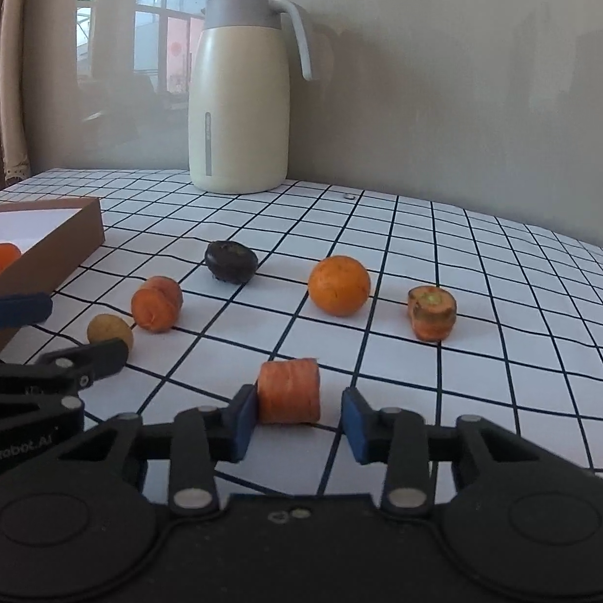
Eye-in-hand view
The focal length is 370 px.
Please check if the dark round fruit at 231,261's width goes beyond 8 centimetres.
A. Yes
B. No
B.
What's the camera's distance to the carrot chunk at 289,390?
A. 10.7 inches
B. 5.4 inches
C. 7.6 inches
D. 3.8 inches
B.
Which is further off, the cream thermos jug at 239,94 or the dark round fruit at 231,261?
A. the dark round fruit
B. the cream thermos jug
B.
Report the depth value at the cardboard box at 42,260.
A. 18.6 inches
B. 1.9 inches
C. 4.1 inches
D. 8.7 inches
D.
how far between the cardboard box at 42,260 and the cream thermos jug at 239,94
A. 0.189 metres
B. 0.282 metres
B.
